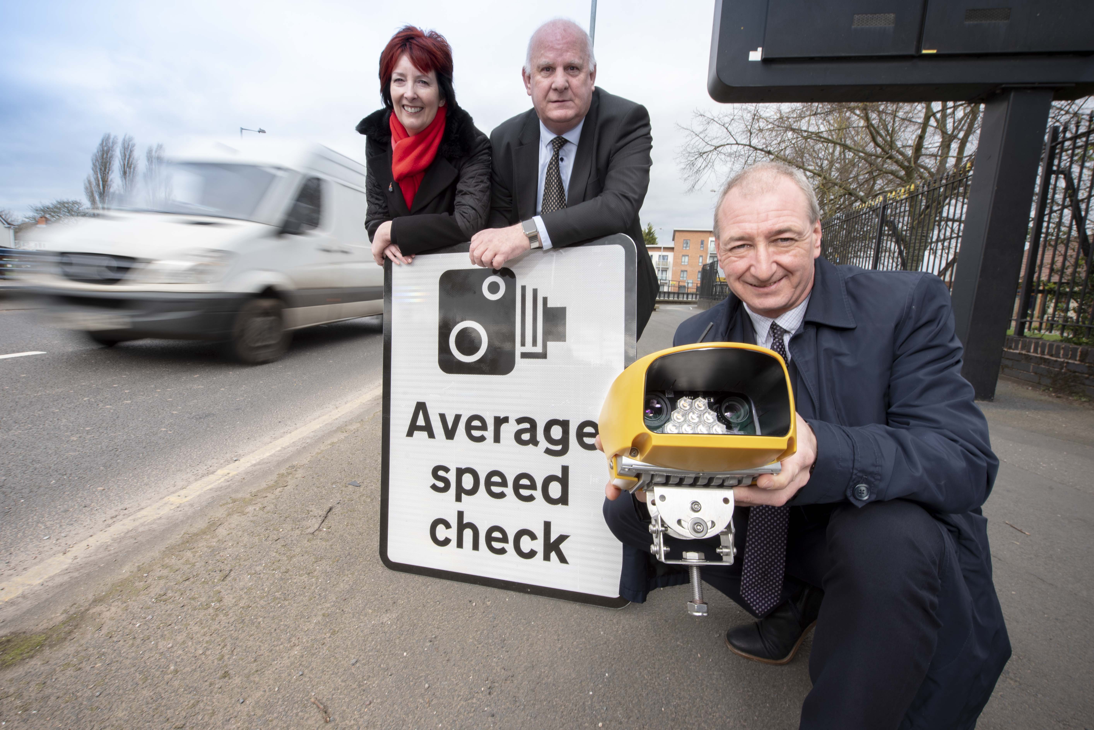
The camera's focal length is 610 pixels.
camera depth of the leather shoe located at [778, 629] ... 1.27 m
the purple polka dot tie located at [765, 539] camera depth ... 1.15 m
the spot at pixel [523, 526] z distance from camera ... 1.41 m
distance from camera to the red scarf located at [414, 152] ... 1.53 m
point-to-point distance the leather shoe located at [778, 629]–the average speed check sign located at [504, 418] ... 0.74 m
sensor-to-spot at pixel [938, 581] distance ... 0.95 m
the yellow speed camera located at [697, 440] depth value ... 0.83 m
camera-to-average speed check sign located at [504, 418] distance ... 1.41 m
